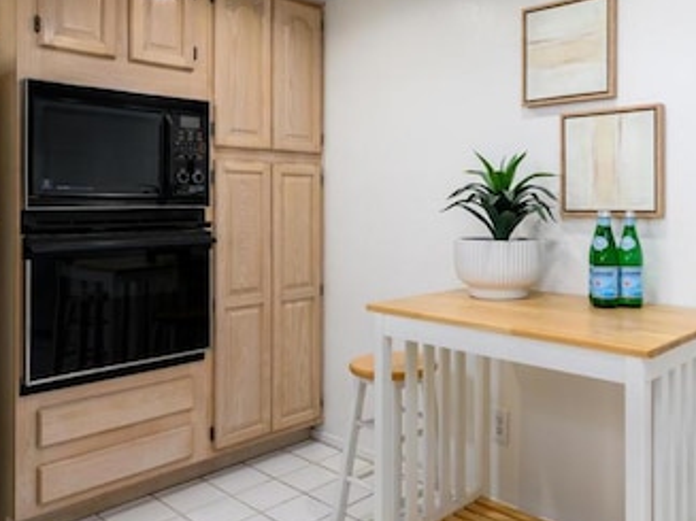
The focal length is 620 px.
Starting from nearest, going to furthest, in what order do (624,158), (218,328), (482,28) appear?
(624,158) < (482,28) < (218,328)

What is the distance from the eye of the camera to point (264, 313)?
3.04 m

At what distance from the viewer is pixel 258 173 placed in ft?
9.71

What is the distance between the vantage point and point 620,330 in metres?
1.58

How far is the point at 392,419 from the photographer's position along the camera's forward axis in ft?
6.98

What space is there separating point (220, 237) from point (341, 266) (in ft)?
2.04

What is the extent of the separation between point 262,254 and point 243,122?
24.4 inches

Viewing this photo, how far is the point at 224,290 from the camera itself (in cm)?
289

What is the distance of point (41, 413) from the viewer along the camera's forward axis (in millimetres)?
2462

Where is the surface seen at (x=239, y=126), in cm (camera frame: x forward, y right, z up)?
(287, -48, 62)

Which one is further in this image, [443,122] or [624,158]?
[443,122]

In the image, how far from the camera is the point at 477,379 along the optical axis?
8.17 feet

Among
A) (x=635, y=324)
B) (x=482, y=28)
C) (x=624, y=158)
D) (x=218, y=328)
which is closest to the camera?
(x=635, y=324)

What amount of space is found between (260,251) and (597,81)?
1698 mm

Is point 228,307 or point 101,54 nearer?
point 101,54

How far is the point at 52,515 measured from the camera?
2643 mm

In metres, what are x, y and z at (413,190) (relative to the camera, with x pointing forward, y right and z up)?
(2.76, 0.31, 0.32)

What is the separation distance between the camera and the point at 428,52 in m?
2.62

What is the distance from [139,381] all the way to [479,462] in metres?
1.39

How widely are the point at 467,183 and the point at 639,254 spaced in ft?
2.72

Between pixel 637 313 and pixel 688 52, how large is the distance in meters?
0.85

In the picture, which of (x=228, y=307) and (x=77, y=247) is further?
(x=228, y=307)

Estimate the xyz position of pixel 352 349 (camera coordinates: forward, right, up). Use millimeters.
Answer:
(3149, 39, -425)
